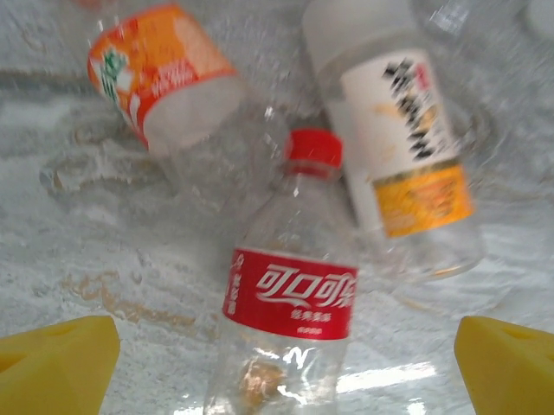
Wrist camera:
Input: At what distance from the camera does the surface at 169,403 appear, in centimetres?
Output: 18.1 cm
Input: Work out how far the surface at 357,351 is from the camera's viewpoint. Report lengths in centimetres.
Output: 20.2 cm
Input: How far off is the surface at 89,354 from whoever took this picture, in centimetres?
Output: 8.2 cm
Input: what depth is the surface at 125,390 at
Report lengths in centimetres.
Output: 17.8 cm
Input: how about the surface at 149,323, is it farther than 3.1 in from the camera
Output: Yep
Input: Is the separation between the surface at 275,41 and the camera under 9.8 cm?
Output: Nope
